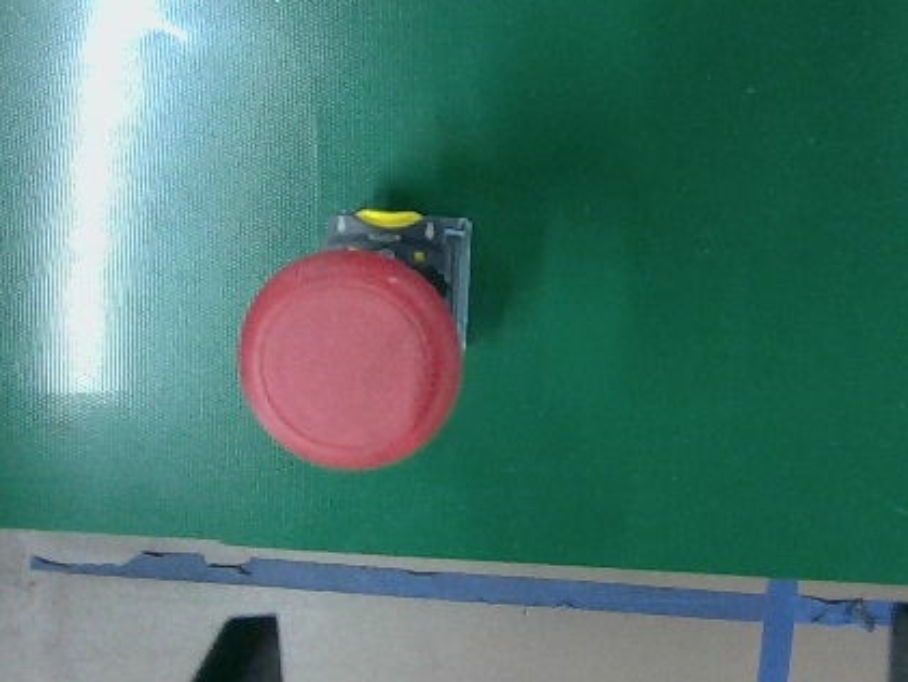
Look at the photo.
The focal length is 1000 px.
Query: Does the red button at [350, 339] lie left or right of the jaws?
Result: left
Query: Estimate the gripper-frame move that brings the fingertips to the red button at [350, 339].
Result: left 4.0 cm, up 4.2 cm and forward 2.8 cm
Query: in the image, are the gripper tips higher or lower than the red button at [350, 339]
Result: lower
